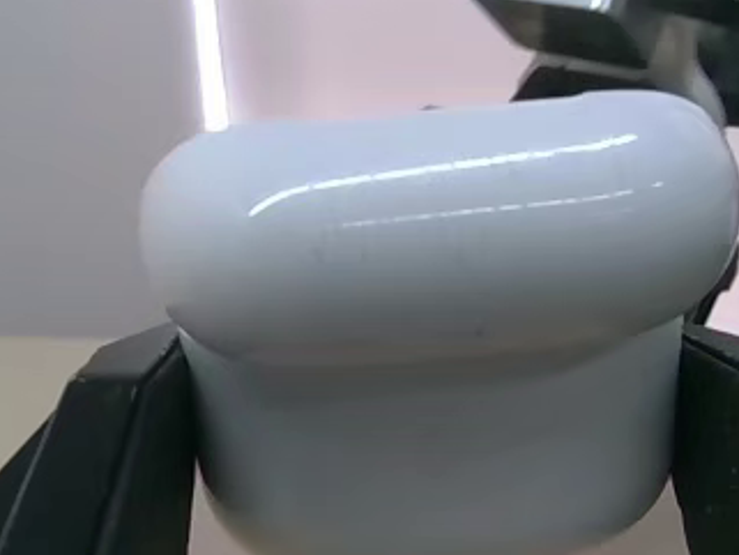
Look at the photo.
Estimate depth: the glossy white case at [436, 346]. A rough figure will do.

The glossy white case at [436, 346] lies at roughly 8cm from the camera.

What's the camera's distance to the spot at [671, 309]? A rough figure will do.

By my estimate, the spot at [671, 309] is 8cm from the camera.

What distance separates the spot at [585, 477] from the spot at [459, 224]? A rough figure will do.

From the spot at [585, 477] to the spot at [459, 224] it is 3cm.

